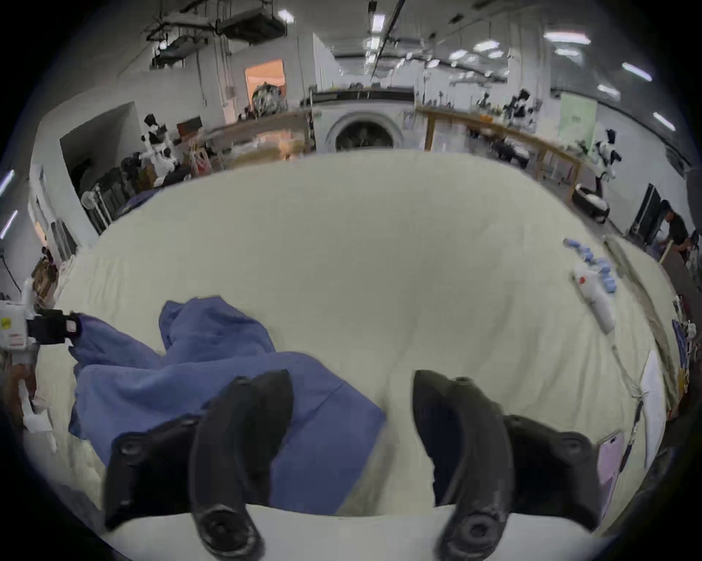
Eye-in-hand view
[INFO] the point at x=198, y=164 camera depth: 2902 mm
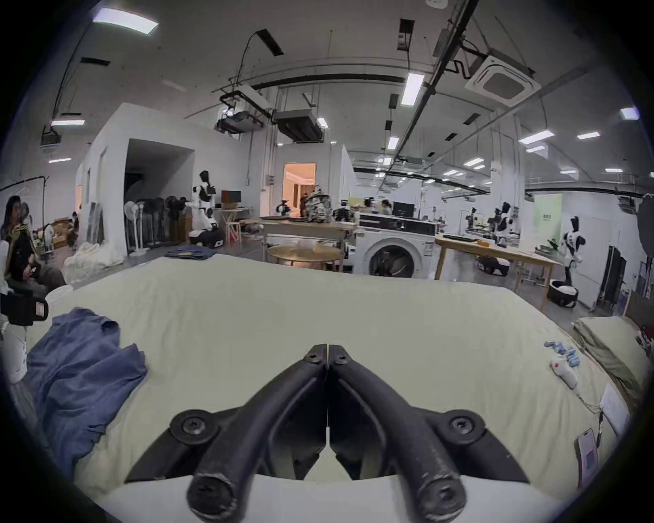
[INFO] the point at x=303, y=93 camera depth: 5006 mm
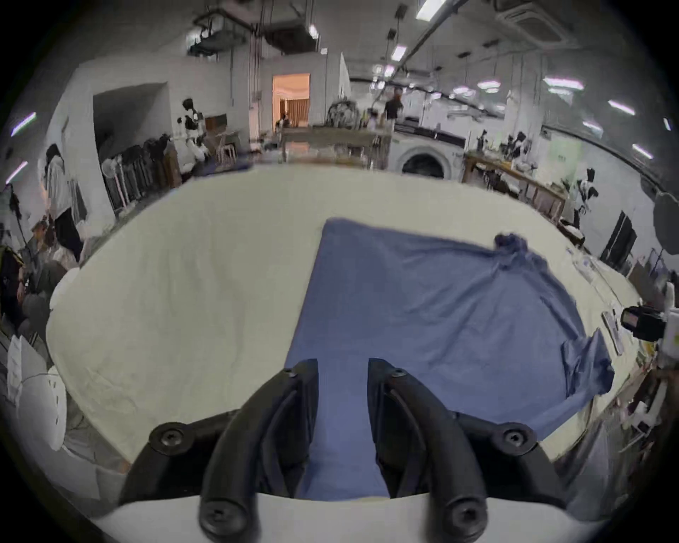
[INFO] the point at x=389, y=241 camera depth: 414 mm
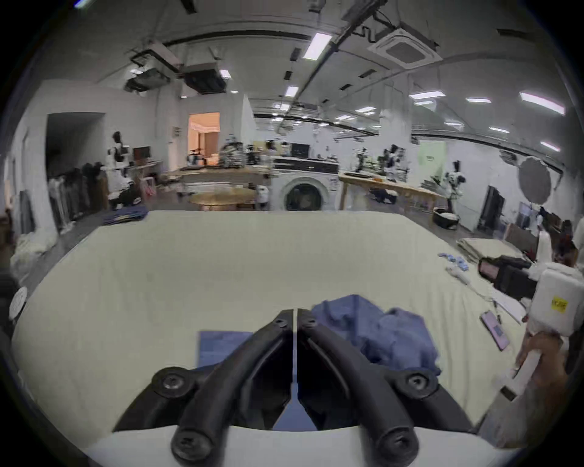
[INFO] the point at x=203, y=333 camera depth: 283 mm
